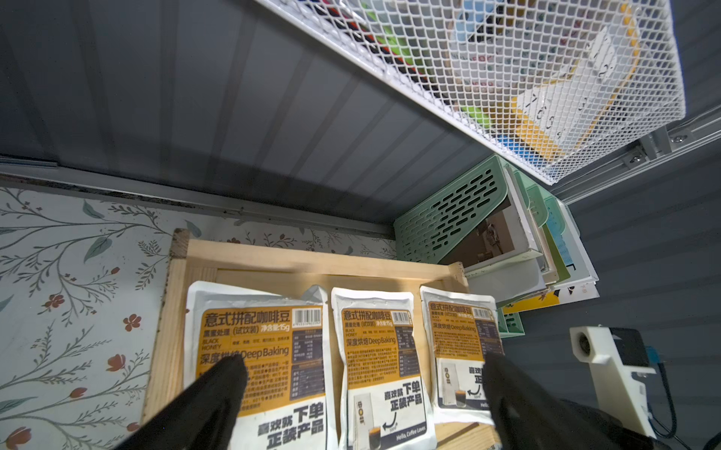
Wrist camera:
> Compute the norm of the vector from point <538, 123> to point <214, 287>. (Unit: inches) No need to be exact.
around 10 in
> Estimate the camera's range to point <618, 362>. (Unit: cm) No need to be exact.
around 24 cm
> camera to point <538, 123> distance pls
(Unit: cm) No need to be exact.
around 20 cm
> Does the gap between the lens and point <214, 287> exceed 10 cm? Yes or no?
yes
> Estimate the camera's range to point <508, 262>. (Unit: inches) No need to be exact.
around 16 in
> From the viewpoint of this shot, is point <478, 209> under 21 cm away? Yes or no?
no
